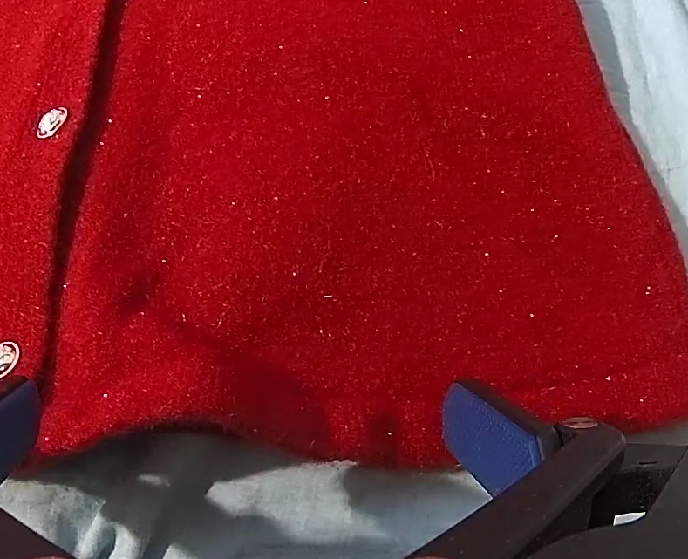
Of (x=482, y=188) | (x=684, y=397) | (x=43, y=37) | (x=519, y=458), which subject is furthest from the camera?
(x=43, y=37)

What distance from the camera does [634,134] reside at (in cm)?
24.2

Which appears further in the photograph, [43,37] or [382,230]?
[43,37]

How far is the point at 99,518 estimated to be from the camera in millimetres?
179

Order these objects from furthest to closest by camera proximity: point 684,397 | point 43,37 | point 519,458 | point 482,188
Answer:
1. point 43,37
2. point 482,188
3. point 684,397
4. point 519,458

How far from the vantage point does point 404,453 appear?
18.4 centimetres

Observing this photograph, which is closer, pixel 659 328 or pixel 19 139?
pixel 659 328

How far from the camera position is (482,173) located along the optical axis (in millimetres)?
219

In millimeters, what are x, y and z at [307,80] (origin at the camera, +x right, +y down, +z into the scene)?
(-13, -76, 238)

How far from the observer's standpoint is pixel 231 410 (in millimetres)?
180

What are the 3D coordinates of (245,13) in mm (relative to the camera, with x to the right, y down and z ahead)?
(-40, -113, 255)

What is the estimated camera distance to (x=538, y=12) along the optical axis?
0.829ft

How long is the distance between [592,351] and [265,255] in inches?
4.30

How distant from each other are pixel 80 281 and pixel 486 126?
0.154 metres

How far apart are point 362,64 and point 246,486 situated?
15.9 centimetres

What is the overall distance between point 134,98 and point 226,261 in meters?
0.086

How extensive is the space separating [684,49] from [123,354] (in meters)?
0.276

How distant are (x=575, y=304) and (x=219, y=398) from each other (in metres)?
0.114

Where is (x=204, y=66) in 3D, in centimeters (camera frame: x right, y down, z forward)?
(-5.5, -8.5, 24.4)

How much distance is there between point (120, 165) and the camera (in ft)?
0.743

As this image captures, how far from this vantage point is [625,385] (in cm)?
18.5

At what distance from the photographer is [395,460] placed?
18.4 centimetres

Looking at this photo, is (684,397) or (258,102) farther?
(258,102)
